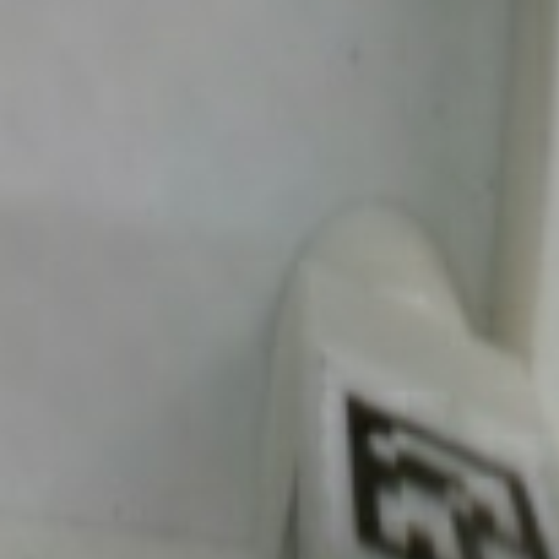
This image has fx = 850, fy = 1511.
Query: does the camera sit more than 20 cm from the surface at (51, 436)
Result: No
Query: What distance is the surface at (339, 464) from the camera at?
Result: About 8.7 cm
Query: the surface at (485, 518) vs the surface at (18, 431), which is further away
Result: The surface at (18, 431)
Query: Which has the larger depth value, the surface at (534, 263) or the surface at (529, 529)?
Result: The surface at (534, 263)
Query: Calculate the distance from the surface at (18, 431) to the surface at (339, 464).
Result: About 7.6 cm
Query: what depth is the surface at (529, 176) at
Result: About 11.8 cm
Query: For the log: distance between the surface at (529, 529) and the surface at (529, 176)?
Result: About 3.9 cm
